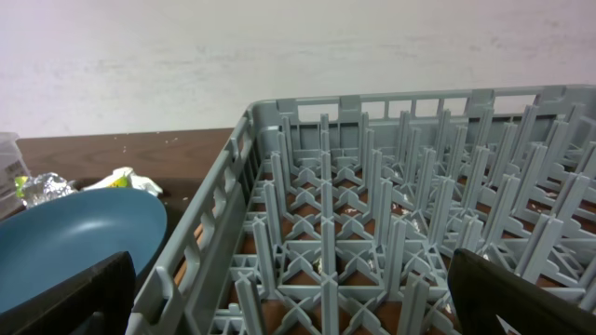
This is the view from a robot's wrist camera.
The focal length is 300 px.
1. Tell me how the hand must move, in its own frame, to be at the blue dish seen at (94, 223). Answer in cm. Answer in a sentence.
Move the gripper 24.6 centimetres to the left, 14.5 centimetres down and 22.9 centimetres forward.
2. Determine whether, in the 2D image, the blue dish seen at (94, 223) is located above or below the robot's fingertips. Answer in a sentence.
The blue dish seen at (94, 223) appears above the robot's fingertips in the 2D image.
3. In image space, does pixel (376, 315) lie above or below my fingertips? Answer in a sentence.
In the shot, pixel (376, 315) is below the fingertips.
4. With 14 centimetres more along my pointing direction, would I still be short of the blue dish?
Yes.
